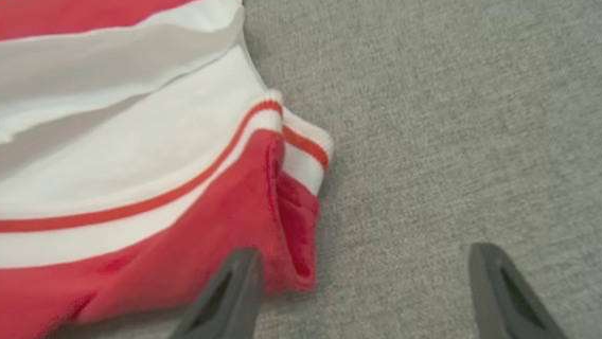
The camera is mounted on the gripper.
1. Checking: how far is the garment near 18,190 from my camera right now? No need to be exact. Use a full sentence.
Seen from the camera, the garment near 18,190 lies at a depth of 16 cm.
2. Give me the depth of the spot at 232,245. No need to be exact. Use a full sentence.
The estimated depth of the spot at 232,245 from the camera is 12 cm.
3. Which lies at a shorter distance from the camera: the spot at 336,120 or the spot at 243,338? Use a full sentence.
When the spot at 336,120 and the spot at 243,338 are compared by distance to the camera, the closer is the spot at 243,338.
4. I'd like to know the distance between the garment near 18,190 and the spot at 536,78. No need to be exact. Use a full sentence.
The 3D distance between the garment near 18,190 and the spot at 536,78 comes to 15 cm.
